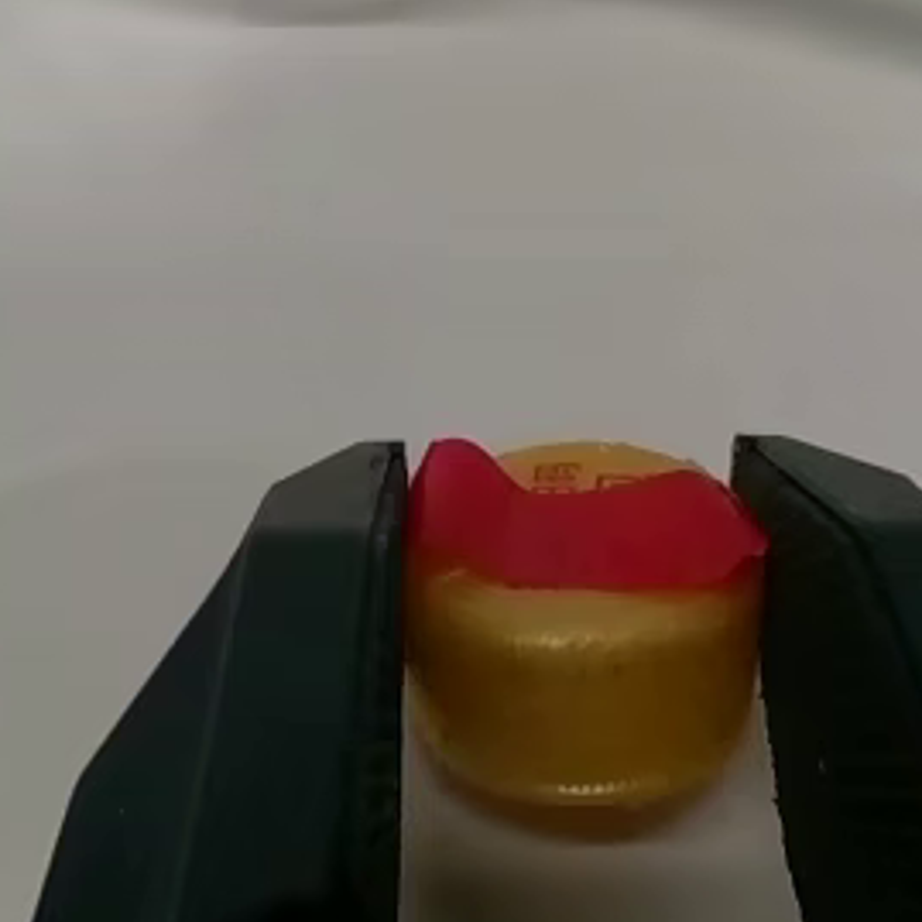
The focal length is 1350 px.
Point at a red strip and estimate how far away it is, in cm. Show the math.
Position in the image: (673, 529)
Edges: (417, 504), (761, 548)
Size in the image = sqrt((761 - 417)^2 + (548 - 504)^2) = 347 px
True size: about 2.3 cm
Distance = focal length * true size / size in the image = 1350 * 2.3 / 347 = 8.9 cm
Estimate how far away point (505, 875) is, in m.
0.089
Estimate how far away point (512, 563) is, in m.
0.087
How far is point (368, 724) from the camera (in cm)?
6.7
